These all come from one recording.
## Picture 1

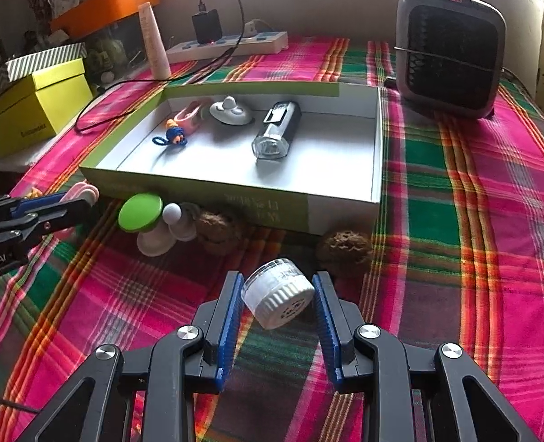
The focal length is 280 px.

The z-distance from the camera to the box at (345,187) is 7.4 in.
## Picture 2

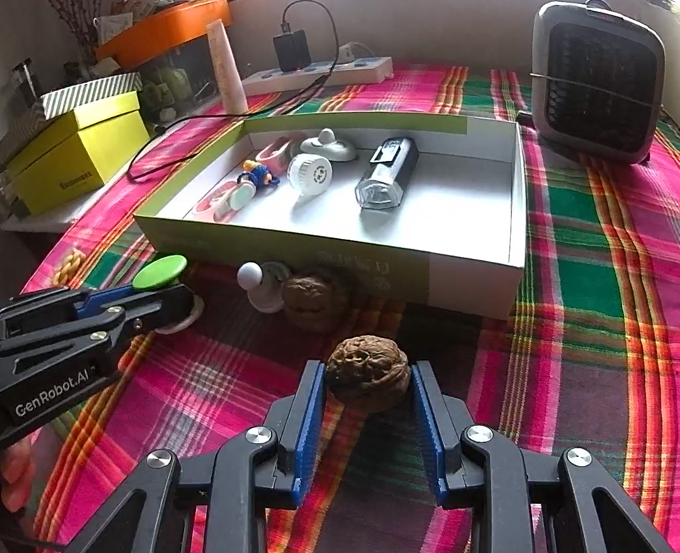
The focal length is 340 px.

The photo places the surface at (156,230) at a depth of 8.0 in.
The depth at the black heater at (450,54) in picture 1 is 7.4 in.
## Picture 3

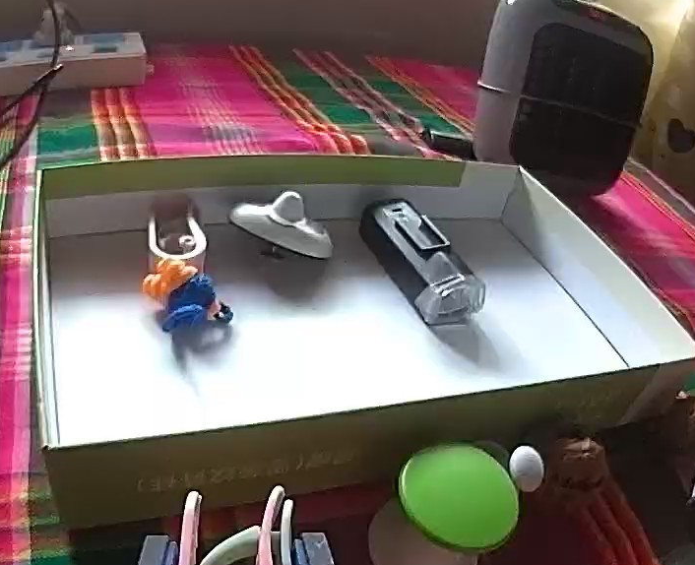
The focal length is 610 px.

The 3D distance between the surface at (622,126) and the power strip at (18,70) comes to 16.2 in.
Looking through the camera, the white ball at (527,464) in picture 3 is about 6.1 in away.
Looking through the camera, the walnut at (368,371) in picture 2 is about 4.1 in away.
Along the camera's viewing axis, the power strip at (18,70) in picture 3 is 14.5 in out.
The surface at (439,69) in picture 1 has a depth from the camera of 8.1 in.
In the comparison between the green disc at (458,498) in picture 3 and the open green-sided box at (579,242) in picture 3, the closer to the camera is the green disc.
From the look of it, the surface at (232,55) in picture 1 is 16.9 in from the camera.
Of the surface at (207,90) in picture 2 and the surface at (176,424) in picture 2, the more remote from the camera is the surface at (207,90) in picture 2.
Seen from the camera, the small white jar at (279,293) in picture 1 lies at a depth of 4.1 in.
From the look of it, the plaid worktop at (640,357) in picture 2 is 4.2 in from the camera.
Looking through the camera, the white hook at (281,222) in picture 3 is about 9.4 in away.
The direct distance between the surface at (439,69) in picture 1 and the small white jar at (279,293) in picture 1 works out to 10.2 in.
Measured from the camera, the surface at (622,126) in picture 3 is 14.5 in away.
